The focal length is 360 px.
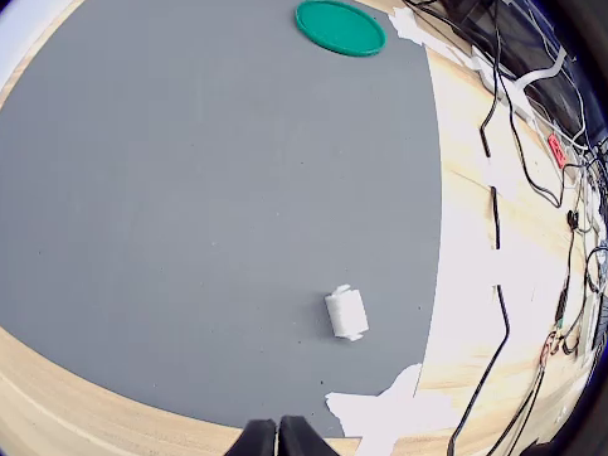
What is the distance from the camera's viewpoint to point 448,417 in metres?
0.203

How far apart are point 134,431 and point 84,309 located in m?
0.081

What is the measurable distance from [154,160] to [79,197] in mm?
54

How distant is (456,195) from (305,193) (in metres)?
0.124

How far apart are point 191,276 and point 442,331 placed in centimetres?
16.7

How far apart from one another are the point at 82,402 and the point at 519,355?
35.7cm

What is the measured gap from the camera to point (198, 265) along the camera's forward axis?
0.617ft

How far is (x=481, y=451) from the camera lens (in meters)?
0.202

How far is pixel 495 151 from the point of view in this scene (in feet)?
0.928

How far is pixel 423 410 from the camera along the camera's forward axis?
0.199 metres

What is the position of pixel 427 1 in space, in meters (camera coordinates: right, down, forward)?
(0.190, -0.323, 0.344)

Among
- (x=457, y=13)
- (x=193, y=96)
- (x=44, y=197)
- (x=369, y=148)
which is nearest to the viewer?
(x=44, y=197)

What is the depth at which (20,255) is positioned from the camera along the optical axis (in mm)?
155

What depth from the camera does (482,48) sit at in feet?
1.122

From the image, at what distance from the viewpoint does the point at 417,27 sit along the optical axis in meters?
0.312

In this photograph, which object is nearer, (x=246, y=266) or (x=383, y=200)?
(x=246, y=266)

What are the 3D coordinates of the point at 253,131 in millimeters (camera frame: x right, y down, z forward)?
(-31, -61, 217)

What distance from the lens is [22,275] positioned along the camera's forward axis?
153 millimetres

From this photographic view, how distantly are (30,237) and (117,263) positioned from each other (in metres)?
0.074

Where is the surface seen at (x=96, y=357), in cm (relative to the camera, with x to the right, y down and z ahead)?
(-11.6, 7.5, 15.7)

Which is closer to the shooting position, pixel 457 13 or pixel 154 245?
pixel 154 245

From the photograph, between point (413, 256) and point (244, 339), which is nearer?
point (244, 339)

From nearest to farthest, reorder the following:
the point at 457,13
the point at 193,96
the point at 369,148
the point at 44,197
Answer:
the point at 44,197 < the point at 193,96 < the point at 369,148 < the point at 457,13
